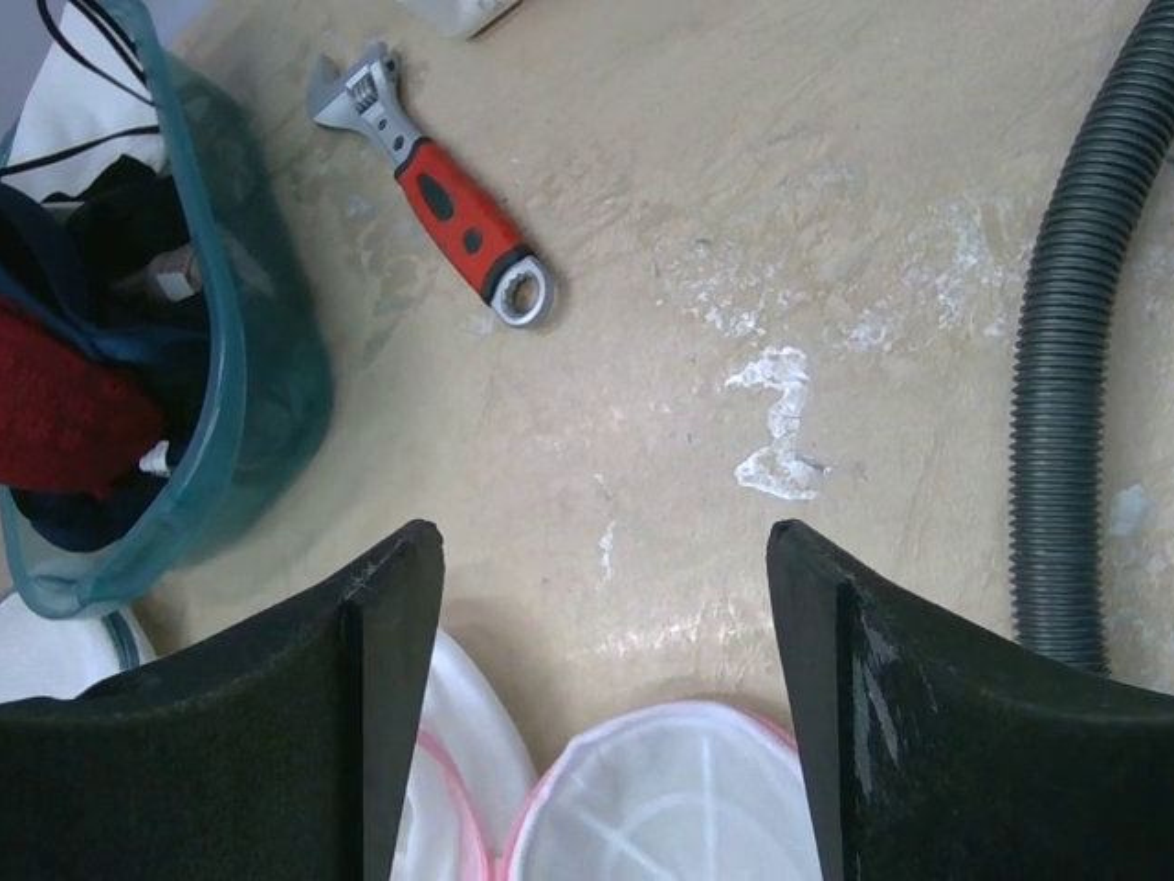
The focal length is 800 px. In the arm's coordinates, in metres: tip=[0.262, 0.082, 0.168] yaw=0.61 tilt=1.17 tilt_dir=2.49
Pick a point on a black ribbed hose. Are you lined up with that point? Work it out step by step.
Black ribbed hose: pixel (1048, 573)
Going straight down, the gripper lands at: (871, 561)
Gap right in the image ≈ 0.057 m
Gap up in the image ≈ -0.006 m
Image right, in the arm's axes = (cos(yaw), sin(yaw)) = (cos(0.61), sin(0.61)) = (0.820, 0.573)
Image up, in the arm's axes = (-sin(yaw), cos(yaw)) = (-0.573, 0.820)
Move = gap right · image right + gap up · image up = 0.057 · (0.820, 0.573) + (-0.006) · (-0.573, 0.820) = (0.050, 0.028) m
New position = tip + move = (0.262, 0.082) + (0.050, 0.028) = (0.312, 0.110) m
Distance to move = √(0.050² + 0.028²) = 0.057 m
Lined up (within 0.02 m)? 0.057 ≥ 0.02, so no
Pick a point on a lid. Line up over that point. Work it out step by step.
Lid: pixel (670, 790)
Going straight down, the gripper lands at: (871, 561)
Gap right in the image ≈ -0.078 m
Gap up in the image ≈ -0.083 m
Image right, in the arm's axes = (cos(yaw), sin(yaw)) = (cos(0.61), sin(0.61)) = (0.820, 0.573)
Image up, in the arm's axes = (-sin(yaw), cos(yaw)) = (-0.573, 0.820)
Move = gap right · image right + gap up · image up = -0.078 · (0.820, 0.573) + (-0.083) · (-0.573, 0.820) = (-0.016, -0.113) m
New position = tip + move = (0.262, 0.082) + (-0.016, -0.113) = (0.246, -0.031) m
Distance to move = √((-0.016)² + (-0.113)²) = 0.114 m
Lined up already (within 0.02 m)? 0.114 ≥ 0.02, so no
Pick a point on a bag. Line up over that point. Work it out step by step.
Bag: pixel (33, 417)
Going straight down, the gripper lands at: (871, 561)
Gap right in the image ≈ -0.364 m
Gap up in the image ≈ 0.074 m
Image right, in the arm's axes = (cos(yaw), sin(yaw)) = (cos(0.61), sin(0.61)) = (0.820, 0.573)
Image up, in the arm's axes = (-sin(yaw), cos(yaw)) = (-0.573, 0.820)
Move = gap right · image right + gap up · image up = -0.364 · (0.820, 0.573) + 0.074 · (-0.573, 0.820) = (-0.341, -0.148) m
New position = tip + move = (0.262, 0.082) + (-0.341, -0.148) = (-0.079, -0.066) m
Distance to move = √((-0.341)² + (-0.148)²) = 0.372 m
Lined up already (within 0.02 m)? 0.372 ≥ 0.02, so no
